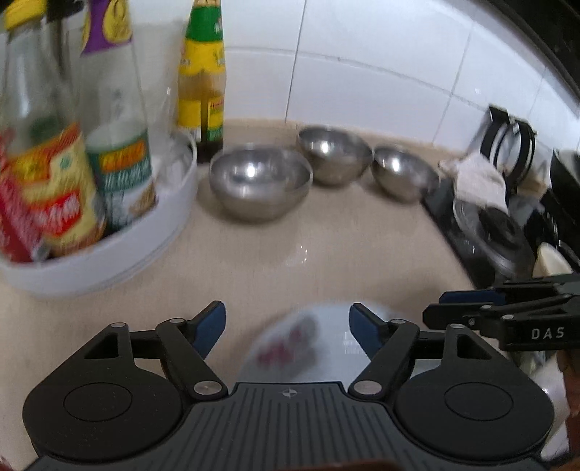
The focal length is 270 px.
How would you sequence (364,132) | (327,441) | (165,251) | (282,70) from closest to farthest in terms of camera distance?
(327,441) < (165,251) < (282,70) < (364,132)

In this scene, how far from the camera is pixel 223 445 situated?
41mm

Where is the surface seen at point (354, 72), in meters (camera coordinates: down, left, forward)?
(-0.287, -0.108, 0.374)

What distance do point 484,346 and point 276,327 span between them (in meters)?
0.17

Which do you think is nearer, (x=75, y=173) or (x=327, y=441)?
(x=327, y=441)

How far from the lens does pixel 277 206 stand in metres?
0.28

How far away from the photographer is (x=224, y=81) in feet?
1.01

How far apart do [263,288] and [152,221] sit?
0.381 feet

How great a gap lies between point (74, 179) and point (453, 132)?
650 millimetres

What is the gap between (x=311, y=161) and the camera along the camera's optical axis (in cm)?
33.5

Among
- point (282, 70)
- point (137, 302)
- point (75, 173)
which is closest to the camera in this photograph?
point (75, 173)

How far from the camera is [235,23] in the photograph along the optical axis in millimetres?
288

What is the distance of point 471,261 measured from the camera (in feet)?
1.02

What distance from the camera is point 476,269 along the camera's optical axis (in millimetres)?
300

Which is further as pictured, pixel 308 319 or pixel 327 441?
pixel 308 319

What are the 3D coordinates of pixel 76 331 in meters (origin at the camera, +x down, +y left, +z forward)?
(0.076, 0.188, 0.176)

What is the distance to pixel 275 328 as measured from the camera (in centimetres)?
21.3

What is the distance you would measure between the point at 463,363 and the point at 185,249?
0.26 metres

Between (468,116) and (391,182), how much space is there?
1.106ft

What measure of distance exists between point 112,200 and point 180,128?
17.3 cm

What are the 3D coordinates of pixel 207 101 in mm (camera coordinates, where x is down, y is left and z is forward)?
(-185, 106, 303)

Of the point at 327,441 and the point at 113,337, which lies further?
the point at 113,337

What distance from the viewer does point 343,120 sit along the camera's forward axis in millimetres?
442
